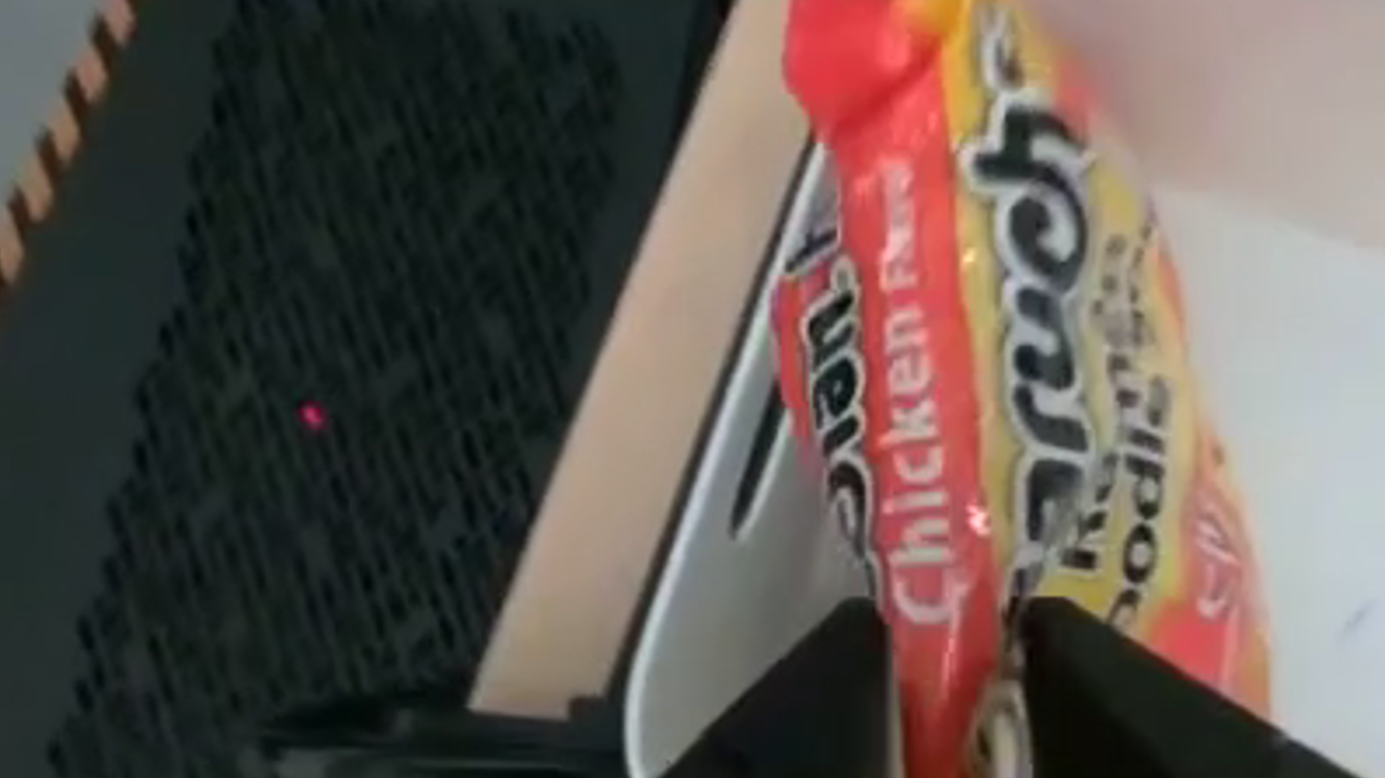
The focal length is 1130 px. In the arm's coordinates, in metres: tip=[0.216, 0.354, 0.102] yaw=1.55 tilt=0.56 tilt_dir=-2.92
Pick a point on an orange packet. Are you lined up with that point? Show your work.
Orange packet: at (1020, 444)
Spot straight below the gripper: (952, 651)
Gap right in the picture ≈ 0.007 m
Gap up in the picture ≈ 0.018 m
Picture right, in the arm's axes = (cos(yaw), sin(yaw)) = (cos(1.55), sin(1.55)) = (0.021, 1.000)
Picture up, in the arm's axes = (-sin(yaw), cos(yaw)) = (-1.000, 0.021)
Move = gap right × picture right + gap up × picture up = 0.007 × (0.021, 1.000) + 0.018 × (-1.000, 0.021) = (-0.018, 0.007) m
Goal = tip + move = (0.216, 0.354) + (-0.018, 0.007) = (0.198, 0.361) m
Distance to move = √((-0.018)² + 0.007²) = 0.019 m
Lined up (within 0.02 m)? 0.019 < 0.02, so yes
